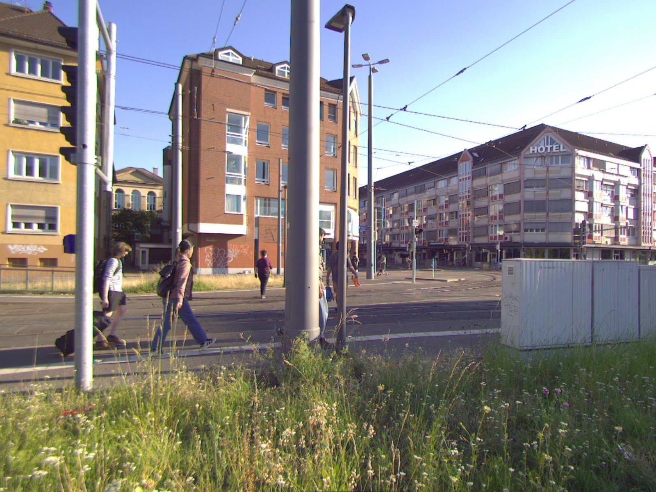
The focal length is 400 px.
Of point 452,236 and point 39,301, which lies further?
point 452,236

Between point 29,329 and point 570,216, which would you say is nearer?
point 29,329

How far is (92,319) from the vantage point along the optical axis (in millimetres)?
5891

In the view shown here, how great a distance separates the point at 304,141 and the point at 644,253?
78.8 metres

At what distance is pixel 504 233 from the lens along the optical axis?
5889 cm

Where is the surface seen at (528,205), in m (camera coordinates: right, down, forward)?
(28.69, -5.63, 56.15)

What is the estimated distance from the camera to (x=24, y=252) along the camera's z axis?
91.3ft

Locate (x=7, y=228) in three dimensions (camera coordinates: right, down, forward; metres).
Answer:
(-20.62, -1.09, 27.51)

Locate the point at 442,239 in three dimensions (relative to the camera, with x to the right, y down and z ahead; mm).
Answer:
(20898, -1173, 72545)

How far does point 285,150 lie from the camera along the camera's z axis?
448 centimetres

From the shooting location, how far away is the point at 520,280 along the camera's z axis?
15.9ft

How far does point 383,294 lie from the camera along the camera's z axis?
1440cm

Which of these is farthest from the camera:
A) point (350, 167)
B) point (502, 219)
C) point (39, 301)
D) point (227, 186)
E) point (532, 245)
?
point (532, 245)

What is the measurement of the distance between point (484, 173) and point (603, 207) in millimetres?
18196

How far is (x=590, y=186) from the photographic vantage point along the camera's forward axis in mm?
56256

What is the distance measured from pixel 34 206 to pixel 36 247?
8.70 ft

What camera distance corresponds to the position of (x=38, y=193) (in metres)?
28.3

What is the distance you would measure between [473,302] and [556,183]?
52.1 m

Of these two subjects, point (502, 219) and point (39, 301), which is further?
point (502, 219)

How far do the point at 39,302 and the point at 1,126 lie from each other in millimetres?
22364

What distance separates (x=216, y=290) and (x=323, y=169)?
27760 millimetres

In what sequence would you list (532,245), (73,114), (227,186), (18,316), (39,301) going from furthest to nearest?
1. (532,245)
2. (227,186)
3. (39,301)
4. (18,316)
5. (73,114)

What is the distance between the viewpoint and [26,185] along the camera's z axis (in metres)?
28.0
